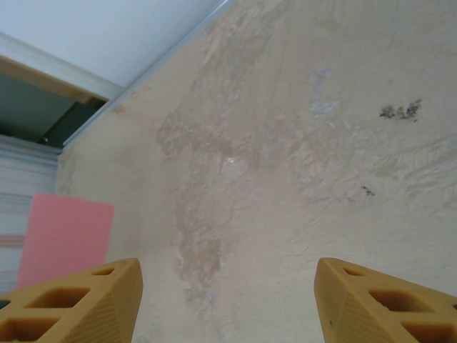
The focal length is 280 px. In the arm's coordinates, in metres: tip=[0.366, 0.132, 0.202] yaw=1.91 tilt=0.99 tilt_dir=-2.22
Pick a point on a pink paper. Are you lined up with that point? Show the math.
Pink paper: at (61, 243)
Going straight down, the gripper lands at: (377, 264)
Gap right in the image ≈ -0.290 m
Gap up in the image ≈ 0.020 m
Image right, in the arm's axes = (cos(yaw), sin(yaw)) = (cos(1.91), sin(1.91)) = (-0.333, 0.943)
Image up, in the arm's axes = (-sin(yaw), cos(yaw)) = (-0.943, -0.333)
Move = gap right · image right + gap up · image up = -0.290 · (-0.333, 0.943) + 0.020 · (-0.943, -0.333) = (0.078, -0.280) m
Goal = tip + move = (0.366, 0.132) + (0.078, -0.280) = (0.444, -0.148) m
Distance to move = √(0.078² + (-0.280)²) = 0.291 m
Lined up (within 0.02 m)? 0.291 ≥ 0.02, so no
